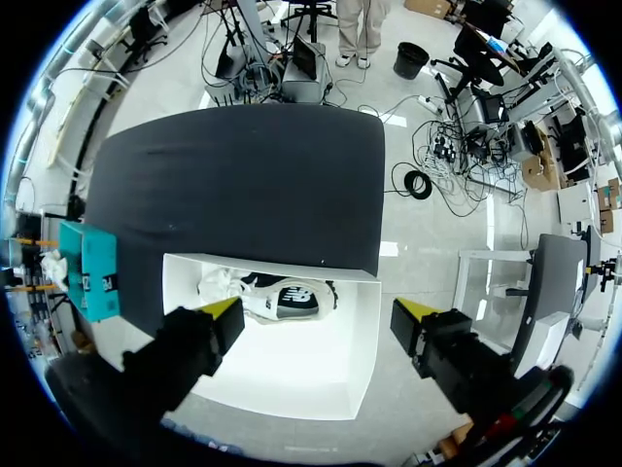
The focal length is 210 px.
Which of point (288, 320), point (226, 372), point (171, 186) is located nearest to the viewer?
point (288, 320)

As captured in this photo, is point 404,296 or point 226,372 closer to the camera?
point 226,372

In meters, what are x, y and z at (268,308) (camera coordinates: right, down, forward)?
(-0.077, 0.132, 0.317)

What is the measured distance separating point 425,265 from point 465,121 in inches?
45.57

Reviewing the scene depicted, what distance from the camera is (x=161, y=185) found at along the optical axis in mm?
447

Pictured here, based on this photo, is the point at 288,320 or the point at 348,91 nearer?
the point at 288,320

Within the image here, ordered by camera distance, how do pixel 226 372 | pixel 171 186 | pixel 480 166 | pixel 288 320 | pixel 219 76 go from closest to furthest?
pixel 288 320 < pixel 226 372 < pixel 171 186 < pixel 219 76 < pixel 480 166

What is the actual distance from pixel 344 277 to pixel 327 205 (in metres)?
0.180

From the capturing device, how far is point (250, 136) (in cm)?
45.2

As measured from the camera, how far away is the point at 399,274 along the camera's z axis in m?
1.196

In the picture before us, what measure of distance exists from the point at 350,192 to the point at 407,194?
954 mm

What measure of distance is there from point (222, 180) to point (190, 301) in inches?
11.30

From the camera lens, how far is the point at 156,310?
1.393ft

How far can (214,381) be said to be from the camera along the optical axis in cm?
34.6

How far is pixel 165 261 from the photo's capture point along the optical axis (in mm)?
293

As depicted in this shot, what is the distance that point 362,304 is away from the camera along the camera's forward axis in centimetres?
37.2

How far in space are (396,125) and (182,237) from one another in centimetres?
143.1

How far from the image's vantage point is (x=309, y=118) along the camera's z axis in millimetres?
453

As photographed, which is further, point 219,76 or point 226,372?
point 219,76

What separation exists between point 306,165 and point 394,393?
1651mm

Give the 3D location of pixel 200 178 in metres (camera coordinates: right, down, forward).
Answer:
(-0.287, -0.127, 0.446)

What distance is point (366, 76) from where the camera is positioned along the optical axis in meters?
1.281

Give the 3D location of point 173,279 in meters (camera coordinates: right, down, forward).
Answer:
(-0.269, 0.096, 0.313)
